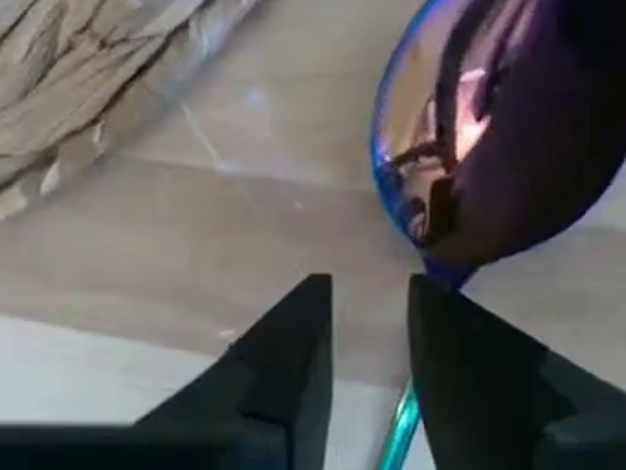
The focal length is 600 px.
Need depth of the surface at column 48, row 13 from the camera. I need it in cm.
11.1
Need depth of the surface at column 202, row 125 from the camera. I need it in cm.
12.3
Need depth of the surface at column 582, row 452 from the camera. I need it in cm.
5.2
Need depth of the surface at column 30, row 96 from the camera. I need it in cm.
11.9
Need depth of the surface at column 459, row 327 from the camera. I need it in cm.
8.0
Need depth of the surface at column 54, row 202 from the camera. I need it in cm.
13.6
